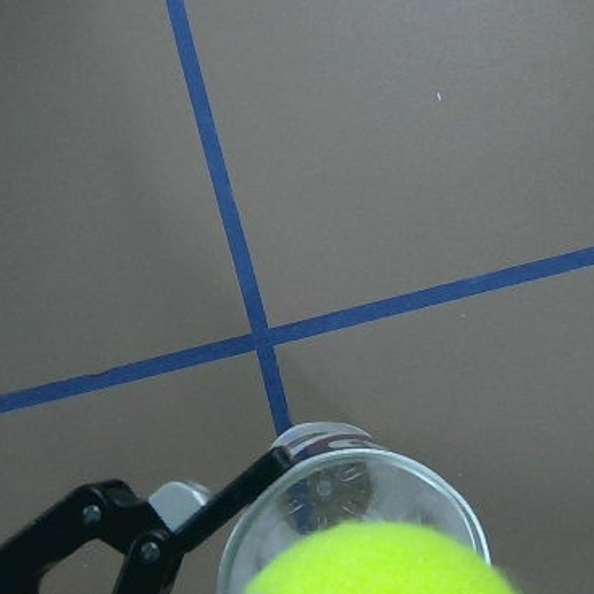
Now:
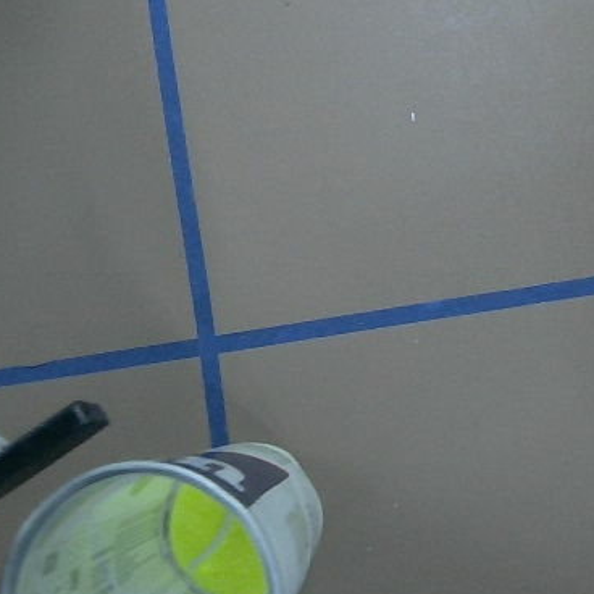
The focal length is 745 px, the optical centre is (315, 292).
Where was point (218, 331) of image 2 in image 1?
[271, 324]
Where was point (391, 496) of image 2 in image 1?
[453, 466]
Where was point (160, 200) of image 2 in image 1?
[202, 203]
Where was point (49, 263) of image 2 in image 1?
[101, 275]
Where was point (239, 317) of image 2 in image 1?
[290, 308]
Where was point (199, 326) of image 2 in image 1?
[251, 321]
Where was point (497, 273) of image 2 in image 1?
[536, 242]
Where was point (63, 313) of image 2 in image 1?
[120, 321]
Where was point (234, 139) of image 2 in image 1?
[267, 136]
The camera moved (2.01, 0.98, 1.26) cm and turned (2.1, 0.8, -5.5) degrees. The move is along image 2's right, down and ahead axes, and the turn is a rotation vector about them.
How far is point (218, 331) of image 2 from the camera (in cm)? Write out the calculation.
Same point in image 1: (271, 324)
Lens distortion: small
Corrected for the turn = (271, 324) rotated by (-2.1, -0.8, 5.5) degrees = (256, 347)
Parallax in x = 256 − 218 = 38 px
Pixels from centre = 256 − 315 = -59 px
Depth = (focal length × move right − pixels from centre × move ahead) / parallax = (745 × 2.01 − (-59) × 1.26) / 38 = (1497.45 − (-74.34)) / 38 = 1571.79 / 38 = 41.4 cm
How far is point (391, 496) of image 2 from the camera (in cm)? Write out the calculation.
Same point in image 1: (453, 466)
Lens distortion: small
Corrected for the turn = (453, 466) rotated by (-2.1, -0.8, 5.5) degrees = (425, 507)
Parallax in x = 425 − 391 = 34 px
Pixels from centre = 425 − 315 = 110 px
Depth = (focal length × move right − pixels from centre × move ahead) / parallax = (745 × 2.01 − 110 × 1.26) / 34 = (1497.45 − 138.6) / 34 = 1358.85 / 34 = 40.0 cm
